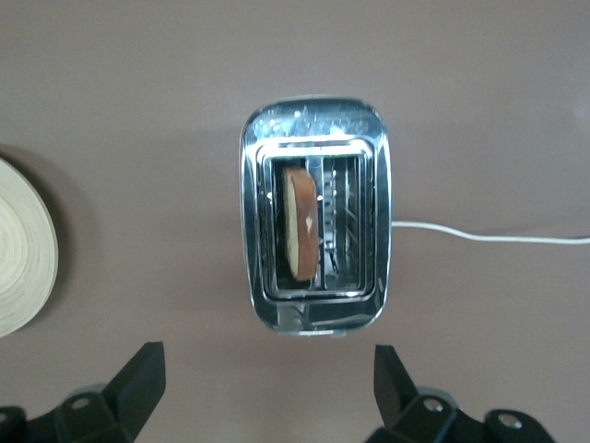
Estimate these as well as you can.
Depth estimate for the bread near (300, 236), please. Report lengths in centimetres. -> about 31.9 centimeters
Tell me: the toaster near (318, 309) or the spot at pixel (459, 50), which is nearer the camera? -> the toaster near (318, 309)
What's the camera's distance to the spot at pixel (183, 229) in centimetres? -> about 55.4 centimeters
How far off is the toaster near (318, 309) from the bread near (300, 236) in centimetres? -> about 10.7 centimeters
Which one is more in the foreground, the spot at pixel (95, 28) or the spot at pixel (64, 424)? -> the spot at pixel (64, 424)
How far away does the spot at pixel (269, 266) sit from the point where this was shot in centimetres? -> about 38.0 centimeters
